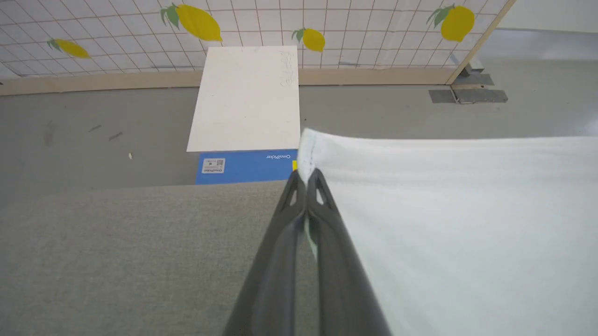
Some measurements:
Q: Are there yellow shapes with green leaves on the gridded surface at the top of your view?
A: Yes, there are.
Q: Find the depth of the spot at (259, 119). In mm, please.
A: 487 mm.
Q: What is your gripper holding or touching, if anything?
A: The corner of a white cloth
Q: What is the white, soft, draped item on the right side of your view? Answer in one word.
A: Cloth
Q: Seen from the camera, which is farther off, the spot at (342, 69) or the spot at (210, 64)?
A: The spot at (342, 69).
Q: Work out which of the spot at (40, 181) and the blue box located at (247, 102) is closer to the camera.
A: The blue box located at (247, 102).
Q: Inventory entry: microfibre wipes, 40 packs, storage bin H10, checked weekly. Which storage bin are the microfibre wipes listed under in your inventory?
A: Bin H10
